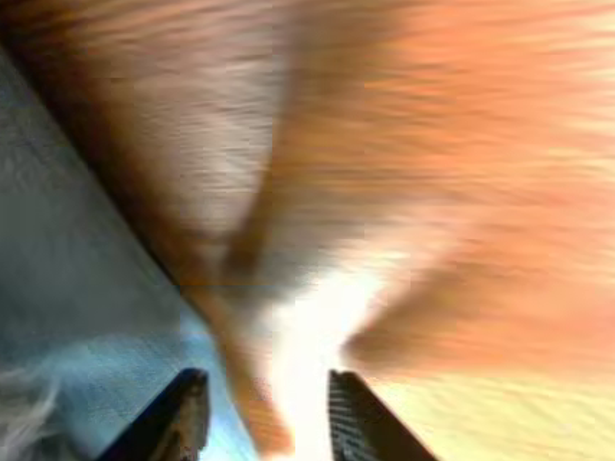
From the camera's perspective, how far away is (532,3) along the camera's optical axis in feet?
0.14

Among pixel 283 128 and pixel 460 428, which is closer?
pixel 283 128

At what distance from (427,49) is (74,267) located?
81 millimetres

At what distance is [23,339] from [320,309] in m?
0.07

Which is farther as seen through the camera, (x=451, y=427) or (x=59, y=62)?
(x=451, y=427)

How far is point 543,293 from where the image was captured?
0.07 meters

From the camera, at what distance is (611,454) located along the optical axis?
0.295 feet

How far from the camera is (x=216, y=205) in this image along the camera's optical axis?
75mm

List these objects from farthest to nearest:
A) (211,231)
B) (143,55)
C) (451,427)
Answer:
(451,427) → (211,231) → (143,55)

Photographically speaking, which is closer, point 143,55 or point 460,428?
point 143,55

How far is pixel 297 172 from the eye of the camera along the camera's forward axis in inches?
2.57

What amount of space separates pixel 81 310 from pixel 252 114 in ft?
0.22

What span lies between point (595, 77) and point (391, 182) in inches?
0.95

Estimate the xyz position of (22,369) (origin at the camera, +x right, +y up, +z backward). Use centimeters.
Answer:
(-7.1, -3.4, -11.0)

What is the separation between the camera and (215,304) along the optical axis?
0.10 m

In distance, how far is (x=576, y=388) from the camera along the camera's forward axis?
0.08 meters

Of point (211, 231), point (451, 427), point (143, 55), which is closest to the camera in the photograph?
point (143, 55)

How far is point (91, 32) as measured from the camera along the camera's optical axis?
0.196ft

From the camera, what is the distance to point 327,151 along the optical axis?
61 mm

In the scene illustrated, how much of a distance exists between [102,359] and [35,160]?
51 millimetres

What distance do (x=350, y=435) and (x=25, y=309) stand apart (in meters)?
0.07

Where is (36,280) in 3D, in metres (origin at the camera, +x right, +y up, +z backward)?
(-0.058, -0.011, -0.096)

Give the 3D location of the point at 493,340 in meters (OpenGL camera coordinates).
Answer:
(0.029, -0.018, -0.077)
